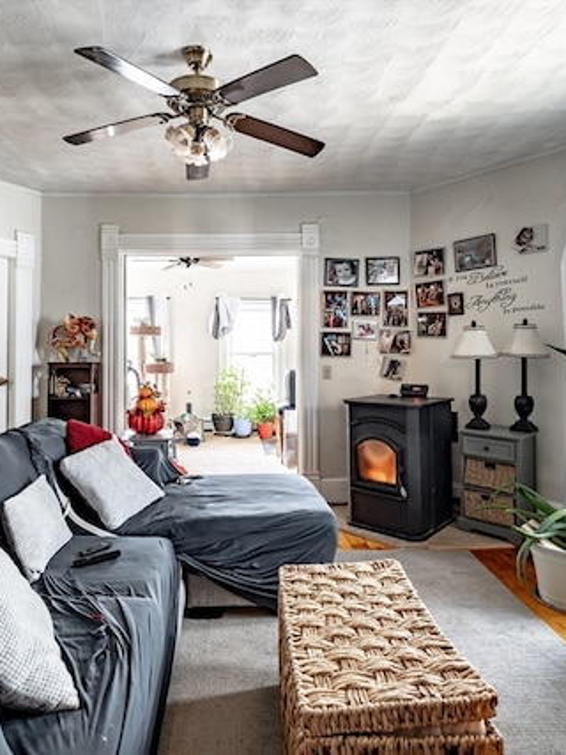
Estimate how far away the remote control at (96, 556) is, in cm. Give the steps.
Opposite edges: (73, 563), (120, 551)
Physical size parallel to the image plane ≈ 18.4 cm
Apparent size = √((120 - 73)² + (563 - 551)²) = 49 px
Focal length ≈ 520 px
Depth = focal length · physical size / apparent size = 520 · 18.4 / 49 = 195.3 cm
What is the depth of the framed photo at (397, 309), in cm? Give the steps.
Opposite edges: (396, 290), (396, 327)
Physical size parallel to the image plane ≈ 30.7 cm
Apparent size = 327 - 290 = 37 px
Depth = focal length · physical size / apparent size = 520 · 30.7 / 37 = 431.5 cm
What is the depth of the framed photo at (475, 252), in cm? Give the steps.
Opposite edges: (453, 256), (496, 249)
Physical size parallel to the image plane ≈ 32.7 cm
Apparent size = √((496 - 453)² + (256 - 249)²) = 44 px
Depth = focal length · physical size / apparent size = 520 · 32.7 / 44 = 386.5 cm
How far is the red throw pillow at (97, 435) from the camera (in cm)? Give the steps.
Opposite edges: (65, 442), (130, 446)
Physical size parallel to the image plane ≈ 33.2 cm
Apparent size = √((130 - 65)² + (446 - 442)²) = 65 px
Depth = focal length · physical size / apparent size = 520 · 33.2 / 65 = 265.6 cm
